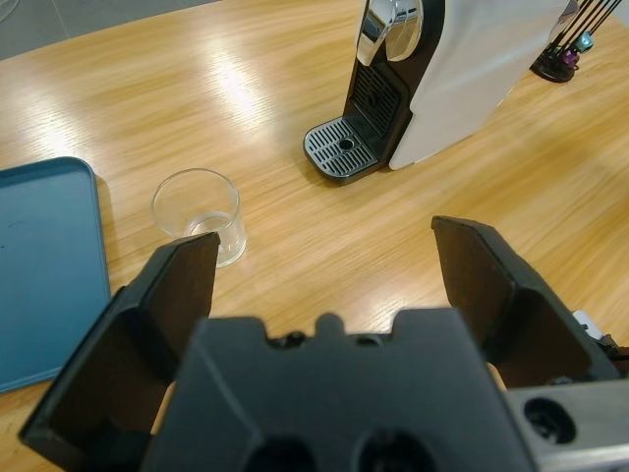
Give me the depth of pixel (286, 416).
4.3 cm
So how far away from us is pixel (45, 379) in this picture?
24.8 cm
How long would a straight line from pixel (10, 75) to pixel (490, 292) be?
61.0 cm
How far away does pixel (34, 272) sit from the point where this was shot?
28.5 cm
